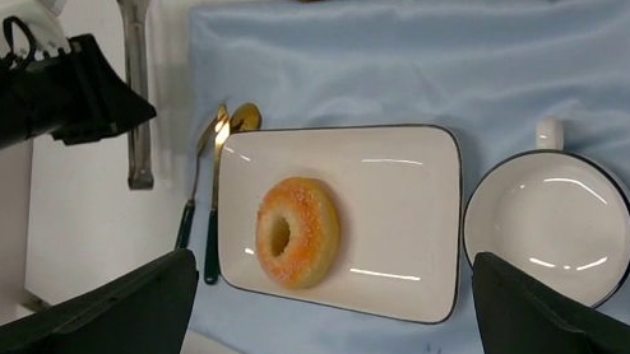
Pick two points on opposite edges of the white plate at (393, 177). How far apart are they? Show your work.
True size ≈ 15.2 cm
Opposite edges: (336, 306), (343, 129)
Size in pixels = √((343 - 336)² + (306 - 129)²) = 177 px
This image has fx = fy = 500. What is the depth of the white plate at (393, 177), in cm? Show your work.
Depth = focal length · true size / size in pixels = 500 · 15.2 / 177 = 42.9 cm
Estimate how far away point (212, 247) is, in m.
0.539
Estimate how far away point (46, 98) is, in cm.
43.6
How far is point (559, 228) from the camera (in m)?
0.336
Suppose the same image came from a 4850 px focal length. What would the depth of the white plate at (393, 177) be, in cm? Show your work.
Depth = focal length · true size / size in pixels = 4850 · 15.2 / 177 = 416.5 cm
